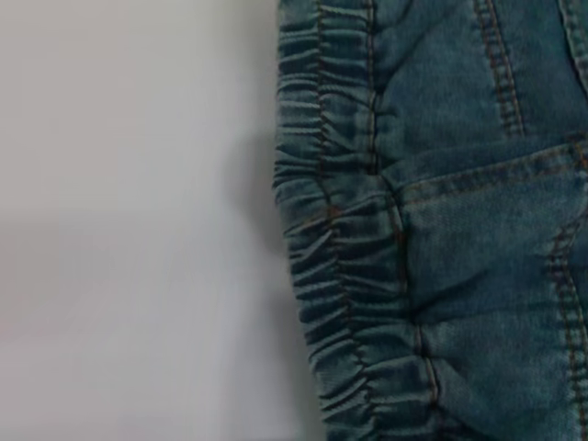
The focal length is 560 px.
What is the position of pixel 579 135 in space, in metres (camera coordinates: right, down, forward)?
(0.112, -0.034, 0.216)

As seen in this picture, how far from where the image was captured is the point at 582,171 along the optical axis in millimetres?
210

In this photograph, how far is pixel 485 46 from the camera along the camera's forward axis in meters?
0.252

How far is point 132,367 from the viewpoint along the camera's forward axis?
219 millimetres

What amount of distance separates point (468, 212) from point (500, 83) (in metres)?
0.073

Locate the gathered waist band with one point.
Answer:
(331, 266)

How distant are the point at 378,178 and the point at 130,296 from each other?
4.35 inches

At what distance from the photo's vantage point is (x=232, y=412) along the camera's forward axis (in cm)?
21.5

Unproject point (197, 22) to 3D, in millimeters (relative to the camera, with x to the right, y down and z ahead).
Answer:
(-42, -94, 265)

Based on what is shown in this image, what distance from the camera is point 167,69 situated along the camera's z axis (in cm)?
25.8

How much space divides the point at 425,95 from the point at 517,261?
8.0cm

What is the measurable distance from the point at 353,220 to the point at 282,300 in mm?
45

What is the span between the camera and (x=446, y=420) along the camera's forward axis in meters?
0.206

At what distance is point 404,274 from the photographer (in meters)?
0.214

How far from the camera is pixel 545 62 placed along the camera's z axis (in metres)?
0.252
